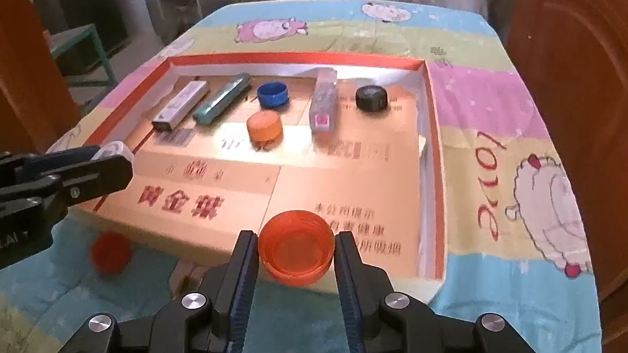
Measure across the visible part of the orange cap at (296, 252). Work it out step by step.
Physical size ≈ 3.1 cm
Edge pixels: (296, 209), (296, 286)
Apparent size = 286 - 209 = 77 px
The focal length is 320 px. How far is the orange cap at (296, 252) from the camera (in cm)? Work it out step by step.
Distance = focal length * physical size / apparent size = 320 * 3.1 / 77 = 12.9 cm
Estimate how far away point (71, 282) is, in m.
0.182
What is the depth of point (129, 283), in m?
0.182
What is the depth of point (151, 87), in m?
0.333
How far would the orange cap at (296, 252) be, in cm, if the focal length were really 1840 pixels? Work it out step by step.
Distance = focal length * physical size / apparent size = 1840 * 3.1 / 77 = 74.1 cm
